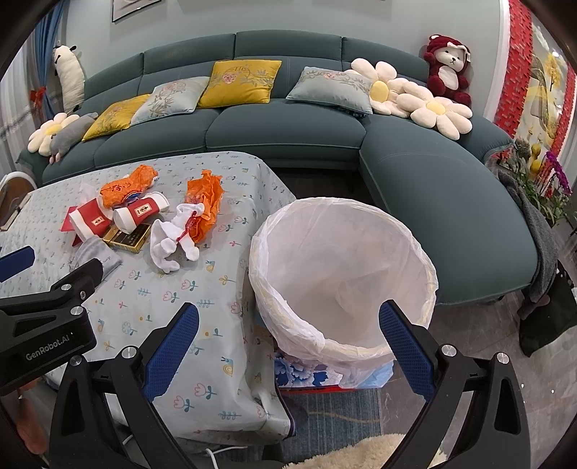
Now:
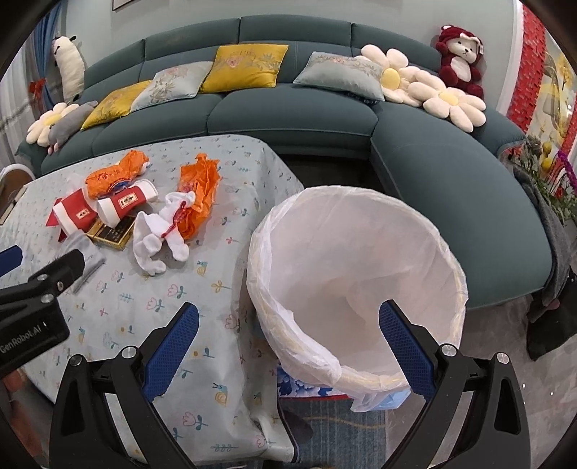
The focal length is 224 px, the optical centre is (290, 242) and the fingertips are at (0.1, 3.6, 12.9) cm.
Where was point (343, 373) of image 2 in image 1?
[326, 343]
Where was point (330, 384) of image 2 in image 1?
[316, 353]
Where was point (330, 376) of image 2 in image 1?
[316, 345]
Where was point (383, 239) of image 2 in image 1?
[365, 241]
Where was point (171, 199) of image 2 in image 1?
[181, 209]
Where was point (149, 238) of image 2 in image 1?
[166, 241]
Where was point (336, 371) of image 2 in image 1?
[320, 341]
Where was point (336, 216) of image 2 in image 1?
[323, 222]
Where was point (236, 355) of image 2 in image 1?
[240, 336]
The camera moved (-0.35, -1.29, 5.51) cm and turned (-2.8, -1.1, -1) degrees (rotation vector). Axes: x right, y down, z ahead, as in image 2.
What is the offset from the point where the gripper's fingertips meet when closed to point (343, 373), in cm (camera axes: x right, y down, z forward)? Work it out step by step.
Match in image 1: (326, 343)
Lens distortion: too large to triangulate
Depth by eye ≈ 15.0 cm
Right of the camera ≈ 4.2 cm
Down from the camera ≈ 10.2 cm
Offset = (right, down, depth) - fingertips = (4.2, 10.2, 15.0) - (0.1, 3.6, 12.9) = (4.1, 6.6, 2.1) cm
Would closing now pinch that exact spot? no
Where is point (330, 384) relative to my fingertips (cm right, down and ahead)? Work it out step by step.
Match in image 1: (316, 353)
Lens distortion: too large to triangulate
Depth by eye ≈ 15.0 cm
Right of the camera ≈ 3.2 cm
Down from the camera ≈ 11.2 cm
Offset = (right, down, depth) - fingertips = (3.2, 11.2, 15.0) - (0.1, 3.6, 12.9) = (3.1, 7.6, 2.1) cm
Would closing now pinch that exact spot? no
